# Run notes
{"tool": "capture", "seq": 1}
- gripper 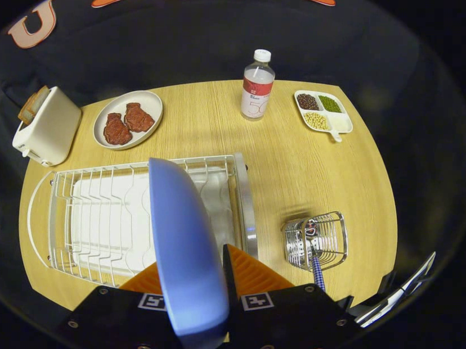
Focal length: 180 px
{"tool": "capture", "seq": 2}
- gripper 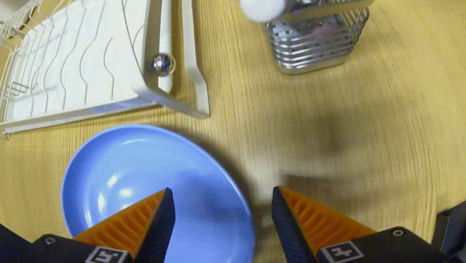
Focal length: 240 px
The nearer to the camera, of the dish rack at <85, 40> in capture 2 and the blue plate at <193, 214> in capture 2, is the blue plate.
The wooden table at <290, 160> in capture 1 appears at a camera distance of 37.8 centimeters.
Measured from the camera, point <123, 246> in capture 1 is 27.7 centimeters away.
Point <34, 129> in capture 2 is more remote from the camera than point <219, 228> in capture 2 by 9.1 centimeters.
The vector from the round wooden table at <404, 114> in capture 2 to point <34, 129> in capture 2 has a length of 45.2 centimeters.
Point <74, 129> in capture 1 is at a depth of 36.0 centimeters.
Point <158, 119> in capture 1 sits 36.5 centimeters from the camera.
